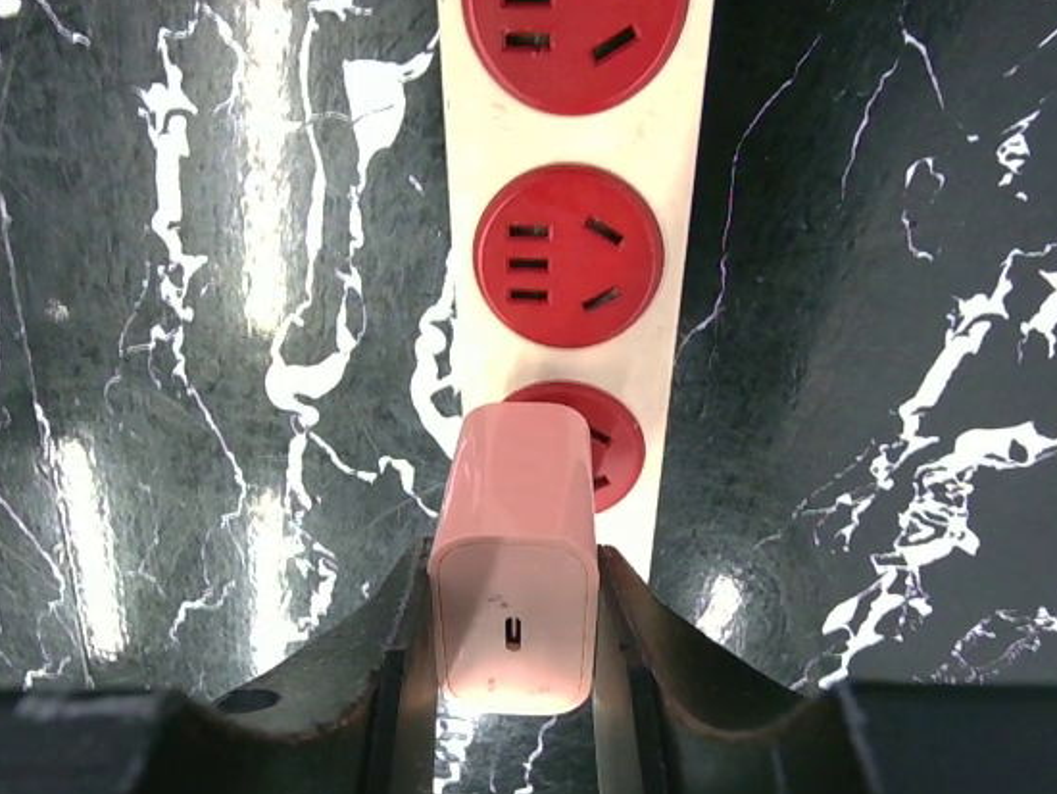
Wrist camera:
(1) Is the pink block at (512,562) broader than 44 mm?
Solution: No
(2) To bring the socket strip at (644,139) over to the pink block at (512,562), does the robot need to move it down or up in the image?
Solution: down
